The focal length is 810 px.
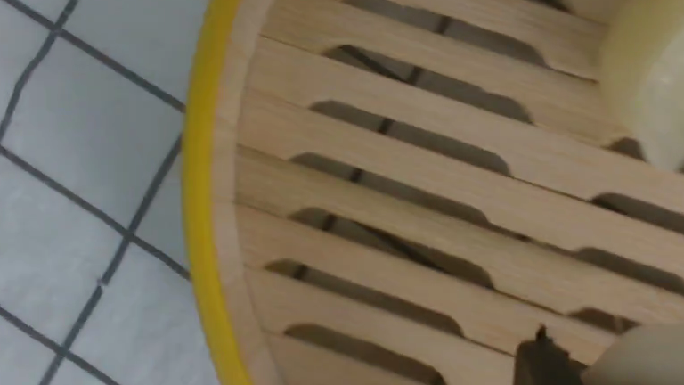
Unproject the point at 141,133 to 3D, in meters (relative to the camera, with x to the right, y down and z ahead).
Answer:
(-0.059, -0.017, 0.235)

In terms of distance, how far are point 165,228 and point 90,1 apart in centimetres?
7.0

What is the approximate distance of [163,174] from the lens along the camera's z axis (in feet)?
0.768

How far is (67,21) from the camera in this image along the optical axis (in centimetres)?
23.8

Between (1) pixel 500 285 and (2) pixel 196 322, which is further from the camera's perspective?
(2) pixel 196 322

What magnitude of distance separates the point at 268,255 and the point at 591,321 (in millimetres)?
82

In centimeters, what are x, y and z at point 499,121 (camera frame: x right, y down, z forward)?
(3.9, -1.8, 20.2)

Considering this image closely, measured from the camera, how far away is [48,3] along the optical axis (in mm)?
239

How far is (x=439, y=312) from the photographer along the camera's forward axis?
0.663 feet

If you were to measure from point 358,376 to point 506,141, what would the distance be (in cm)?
6.9

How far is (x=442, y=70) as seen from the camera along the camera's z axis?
20.4 cm

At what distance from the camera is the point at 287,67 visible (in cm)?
20.4

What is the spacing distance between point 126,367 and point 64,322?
0.023 meters

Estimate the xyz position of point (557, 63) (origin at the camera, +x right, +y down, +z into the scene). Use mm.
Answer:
(53, -32, 203)

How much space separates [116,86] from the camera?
0.236 meters

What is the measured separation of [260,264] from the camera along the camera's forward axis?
0.205 metres

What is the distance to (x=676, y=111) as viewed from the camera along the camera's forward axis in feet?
0.637

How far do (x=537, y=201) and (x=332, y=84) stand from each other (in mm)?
59

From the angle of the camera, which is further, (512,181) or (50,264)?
(50,264)

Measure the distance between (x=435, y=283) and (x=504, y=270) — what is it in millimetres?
17

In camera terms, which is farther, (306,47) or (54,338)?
(54,338)
